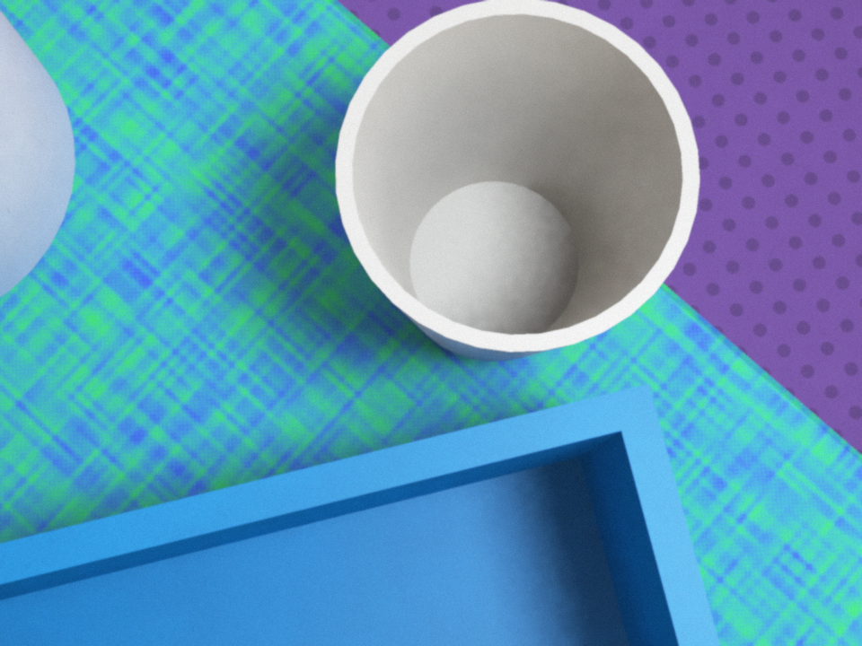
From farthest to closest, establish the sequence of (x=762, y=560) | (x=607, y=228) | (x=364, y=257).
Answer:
(x=762, y=560) → (x=607, y=228) → (x=364, y=257)

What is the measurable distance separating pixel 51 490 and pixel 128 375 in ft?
0.106

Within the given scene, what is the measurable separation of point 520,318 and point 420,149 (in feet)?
0.178

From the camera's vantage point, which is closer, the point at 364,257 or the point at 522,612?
the point at 364,257

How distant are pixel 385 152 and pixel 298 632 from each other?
116 millimetres

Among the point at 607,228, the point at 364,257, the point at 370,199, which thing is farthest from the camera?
the point at 607,228

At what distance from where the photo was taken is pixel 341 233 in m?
0.350

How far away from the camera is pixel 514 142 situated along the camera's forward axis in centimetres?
32.4

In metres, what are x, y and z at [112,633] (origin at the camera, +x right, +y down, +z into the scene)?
(-0.073, 0.072, 0.332)

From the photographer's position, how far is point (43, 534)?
264 millimetres

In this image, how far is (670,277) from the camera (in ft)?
3.674

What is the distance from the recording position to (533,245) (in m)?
0.346

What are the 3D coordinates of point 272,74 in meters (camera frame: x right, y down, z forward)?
(-0.039, -0.061, 0.356)

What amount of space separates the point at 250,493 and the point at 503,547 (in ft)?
0.290

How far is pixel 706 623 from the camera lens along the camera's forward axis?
10.33 inches

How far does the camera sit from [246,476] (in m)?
0.340

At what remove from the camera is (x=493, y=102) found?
30.5 cm

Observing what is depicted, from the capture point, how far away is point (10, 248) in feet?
1.076

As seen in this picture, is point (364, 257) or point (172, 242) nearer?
point (364, 257)

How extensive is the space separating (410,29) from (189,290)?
0.835 meters

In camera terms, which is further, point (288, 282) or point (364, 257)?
point (288, 282)

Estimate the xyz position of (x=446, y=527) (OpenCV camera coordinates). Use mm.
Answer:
(4, 48, 336)

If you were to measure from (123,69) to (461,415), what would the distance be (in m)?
0.120
